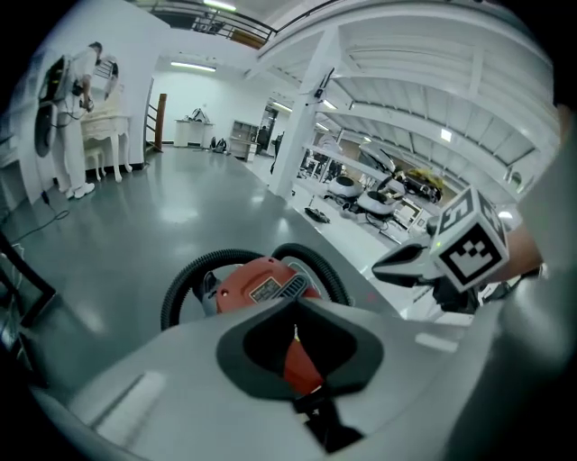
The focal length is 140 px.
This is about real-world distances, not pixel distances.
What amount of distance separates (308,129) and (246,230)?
1320 millimetres

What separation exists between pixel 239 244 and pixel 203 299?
67.8 centimetres

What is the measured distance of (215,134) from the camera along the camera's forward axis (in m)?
3.393

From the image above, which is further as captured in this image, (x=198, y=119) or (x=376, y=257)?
(x=198, y=119)

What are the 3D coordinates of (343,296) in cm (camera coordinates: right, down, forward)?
(9.4, 12.5, 23.1)

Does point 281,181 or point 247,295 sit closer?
point 247,295

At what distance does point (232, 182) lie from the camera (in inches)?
67.31

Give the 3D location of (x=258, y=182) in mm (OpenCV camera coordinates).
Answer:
(-534, -753, 2027)

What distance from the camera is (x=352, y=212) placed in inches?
42.96

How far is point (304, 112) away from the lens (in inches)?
47.04

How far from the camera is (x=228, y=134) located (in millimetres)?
3637

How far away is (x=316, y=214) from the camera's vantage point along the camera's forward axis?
71.29 inches

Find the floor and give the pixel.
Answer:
[154, 212]

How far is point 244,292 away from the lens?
223 mm

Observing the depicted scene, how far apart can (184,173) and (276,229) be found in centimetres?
160.4

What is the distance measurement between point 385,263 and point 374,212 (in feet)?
3.141

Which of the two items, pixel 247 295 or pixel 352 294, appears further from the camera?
pixel 352 294

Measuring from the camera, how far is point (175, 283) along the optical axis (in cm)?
20.4
